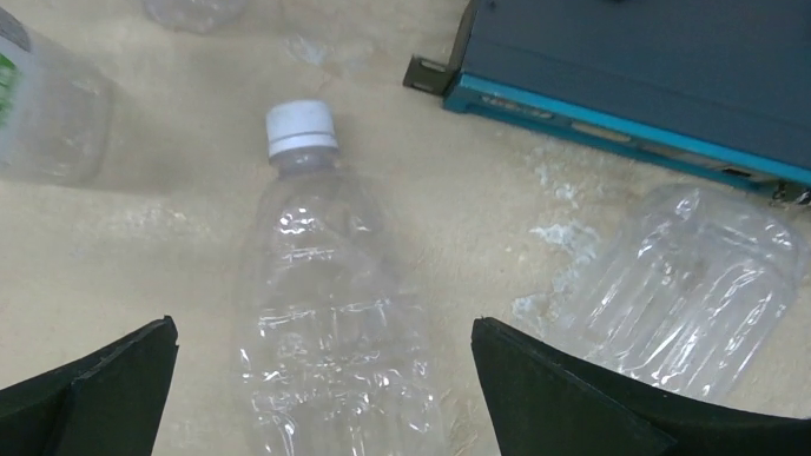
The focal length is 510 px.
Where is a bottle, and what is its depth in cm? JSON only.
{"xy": [338, 391], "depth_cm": 24.6}
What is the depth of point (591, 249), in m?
0.244
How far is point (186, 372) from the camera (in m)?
0.250
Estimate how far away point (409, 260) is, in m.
0.247
